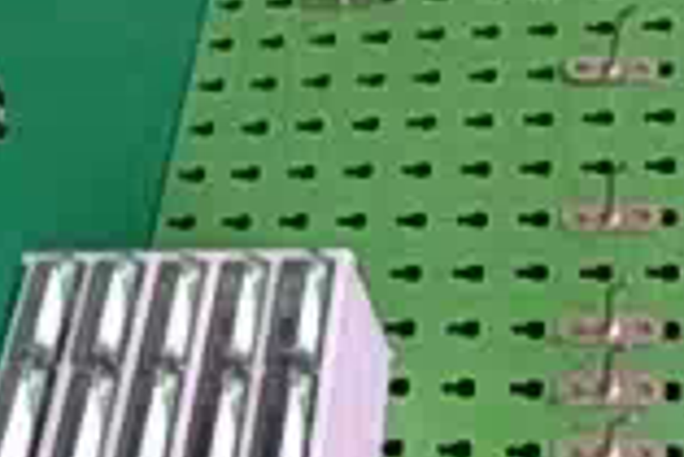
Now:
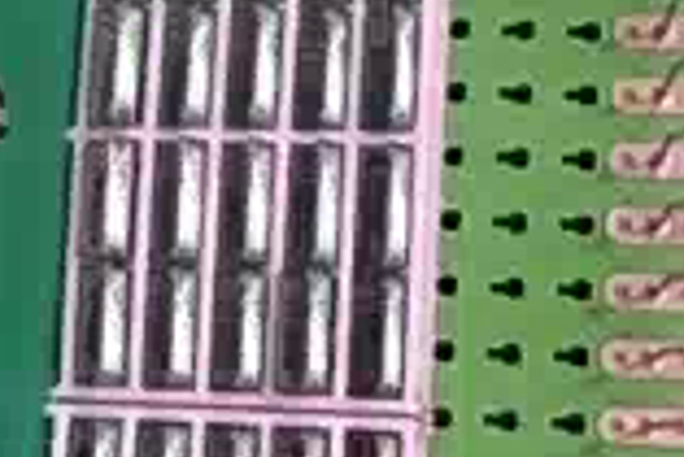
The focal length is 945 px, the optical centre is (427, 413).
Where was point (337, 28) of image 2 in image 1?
[232, 389]
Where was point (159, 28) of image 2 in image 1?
[62, 388]
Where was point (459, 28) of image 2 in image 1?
[398, 385]
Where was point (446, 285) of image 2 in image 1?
out of view
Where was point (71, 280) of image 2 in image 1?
out of view
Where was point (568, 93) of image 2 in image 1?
[510, 450]
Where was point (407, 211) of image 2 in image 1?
out of view
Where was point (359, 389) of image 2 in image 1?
out of view
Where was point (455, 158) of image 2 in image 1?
out of view
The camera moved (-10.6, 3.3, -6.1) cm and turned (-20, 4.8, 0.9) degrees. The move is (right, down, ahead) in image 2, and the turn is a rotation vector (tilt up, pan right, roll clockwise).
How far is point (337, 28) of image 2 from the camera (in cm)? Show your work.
In image 1: (232, 389)
Lens distortion: small
Without the rotation = (232, 389) rotated by (20, -4.8, -0.9) degrees = (126, 41)
Parallax in x = 126 - 337 = -211 px
Pixels from centre = 126 - 427 = -301 px
Depth = (focal length * move right - pixels from centre * move ahead) / parallax = (945 * (-10.6) - (-301) * (-6.1)) / (-211) = (-10017 - 1836.1) / (-211) = -11853.1 / (-211) = 56.2 cm
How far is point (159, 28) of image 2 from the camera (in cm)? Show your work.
In image 1: (62, 388)
Lens distortion: small
Without the rotation = (62, 388) rotated by (20, -4.8, -0.9) degrees = (-68, 40)
Parallax in x = -68 - 159 = -227 px
Pixels from centre = -68 - 427 = -495 px
Depth = (focal length * move right - pixels from centre * move ahead) / parallax = (945 * (-10.6) - (-495) * (-6.1)) / (-227) = (-10017 - 3019.5) / (-227) = -13036.5 / (-227) = 57.4 cm
